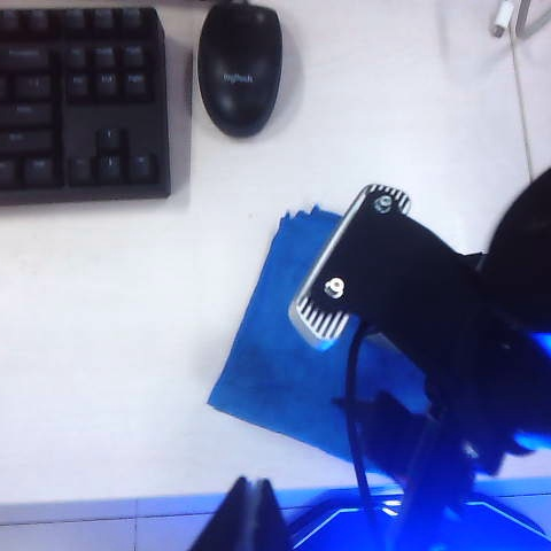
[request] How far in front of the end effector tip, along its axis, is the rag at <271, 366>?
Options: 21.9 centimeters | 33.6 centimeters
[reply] 21.9 centimeters
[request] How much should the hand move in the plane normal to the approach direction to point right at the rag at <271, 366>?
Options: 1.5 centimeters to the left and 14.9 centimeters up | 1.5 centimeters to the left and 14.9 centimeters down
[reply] 1.5 centimeters to the left and 14.9 centimeters down
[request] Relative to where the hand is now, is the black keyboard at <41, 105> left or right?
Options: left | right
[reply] left
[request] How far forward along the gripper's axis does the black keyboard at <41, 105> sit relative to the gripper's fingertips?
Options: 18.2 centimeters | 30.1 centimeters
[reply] 30.1 centimeters
